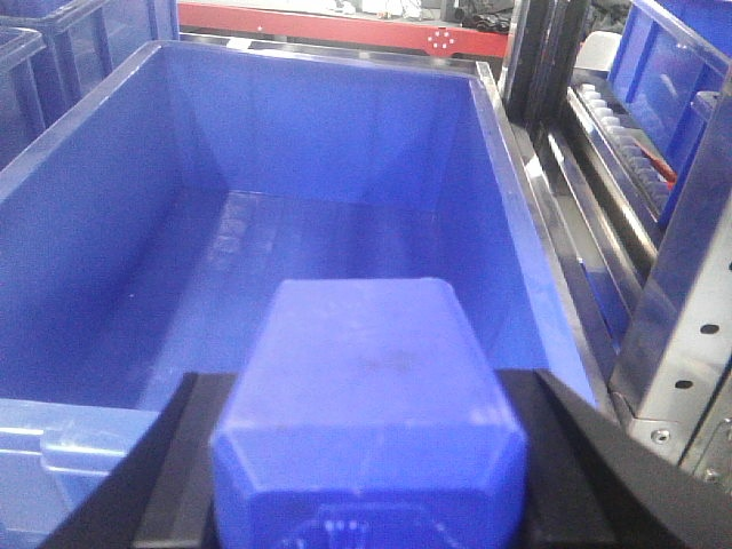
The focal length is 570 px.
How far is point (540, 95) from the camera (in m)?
0.916
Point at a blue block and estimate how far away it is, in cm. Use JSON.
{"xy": [370, 431], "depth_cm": 6.8}
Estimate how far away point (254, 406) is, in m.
0.072
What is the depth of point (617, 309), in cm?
61.0
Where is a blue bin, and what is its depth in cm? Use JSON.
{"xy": [89, 34], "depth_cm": 70.3}
